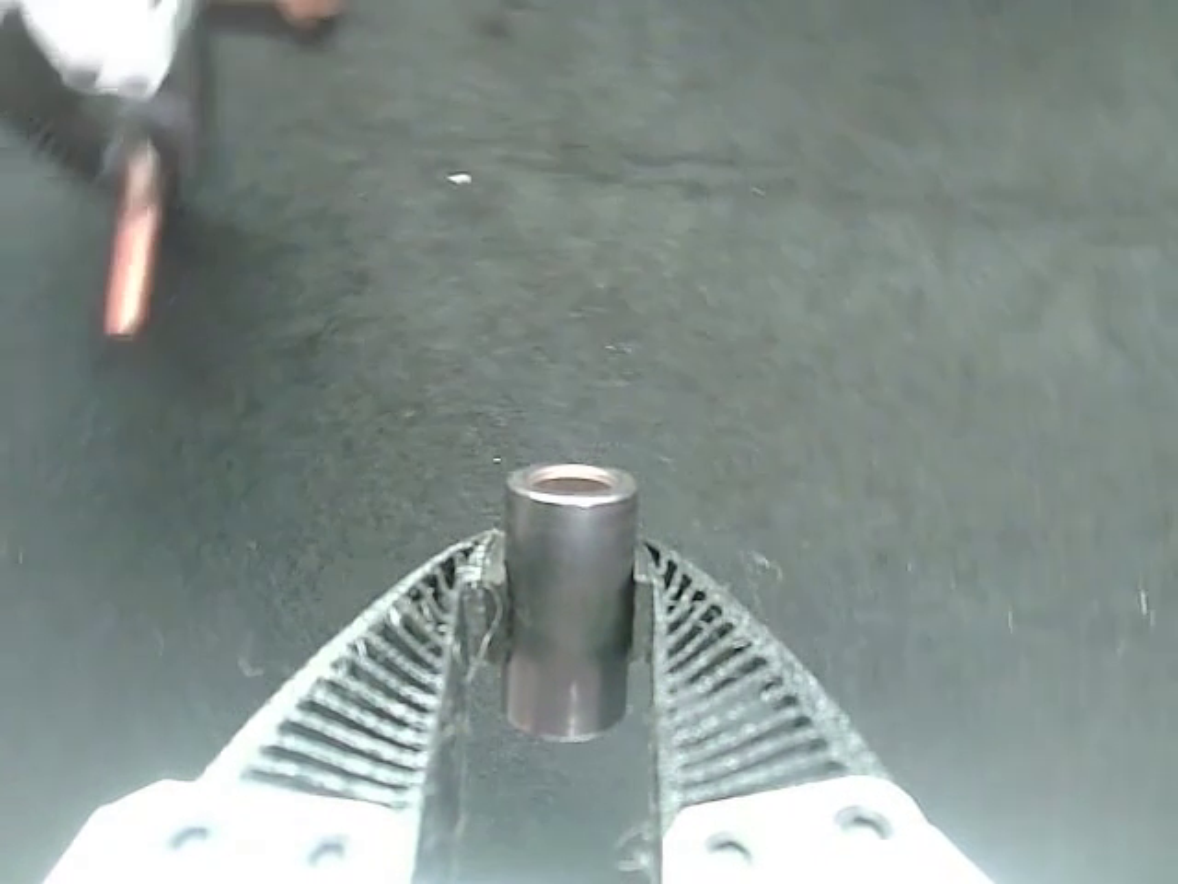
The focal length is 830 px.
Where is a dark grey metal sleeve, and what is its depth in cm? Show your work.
Position in the image: (573, 555)
Edge pixels: (571, 465), (571, 739)
Apparent span = 739 − 465 = 274 px
True span ≈ 3.9 cm
Depth = focal length × true span / apparent span = 830 × 3.9 / 274 = 11.8 cm
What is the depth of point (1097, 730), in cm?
19.8
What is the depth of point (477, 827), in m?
0.206
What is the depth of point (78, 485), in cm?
24.1
